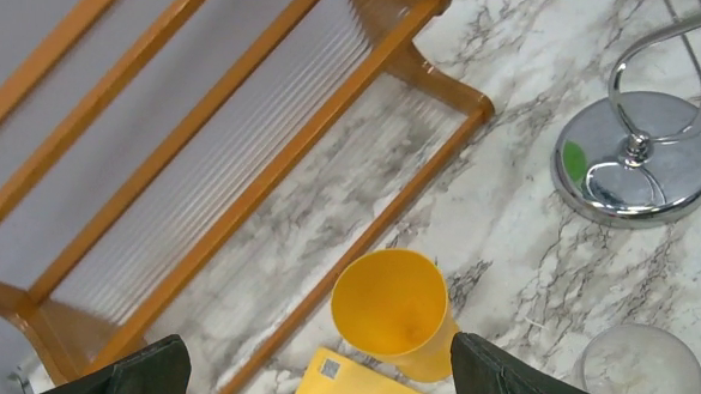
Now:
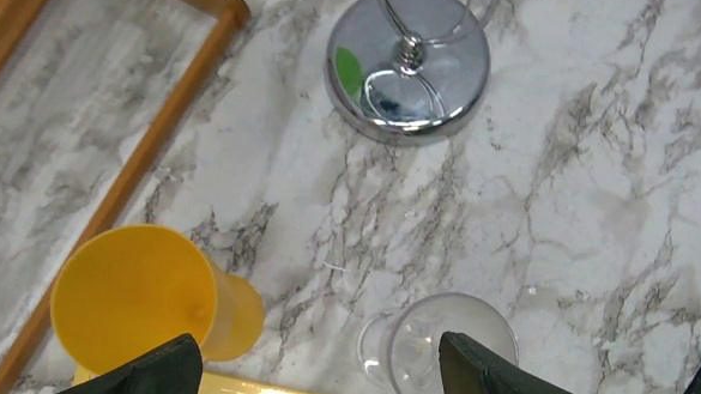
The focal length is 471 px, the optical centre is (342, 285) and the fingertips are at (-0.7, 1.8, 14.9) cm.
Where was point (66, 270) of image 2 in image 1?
[344, 273]
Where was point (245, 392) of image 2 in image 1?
out of view
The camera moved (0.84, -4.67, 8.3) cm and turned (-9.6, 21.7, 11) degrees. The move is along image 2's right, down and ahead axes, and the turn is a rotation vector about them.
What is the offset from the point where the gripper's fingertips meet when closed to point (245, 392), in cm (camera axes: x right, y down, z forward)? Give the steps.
Same point in image 1: out of view, so can't triangulate
Depth ~ 38.0 cm
Right of the camera = (x - centre x) * depth / focal length = (245 - 342) * 38.0 / 471 = -7.8 cm
Down from the camera = (y - centre y) * depth / focal length = (392 - 285) * 38.0 / 471 = 8.6 cm
From the fingertips = (right, down, depth) - fingertips = (-7.8, 8.6, 38.0) - (-0.7, 1.8, 14.9) = (-7.1, 6.8, 23.1) cm
Is that point where the fingertips would close? no
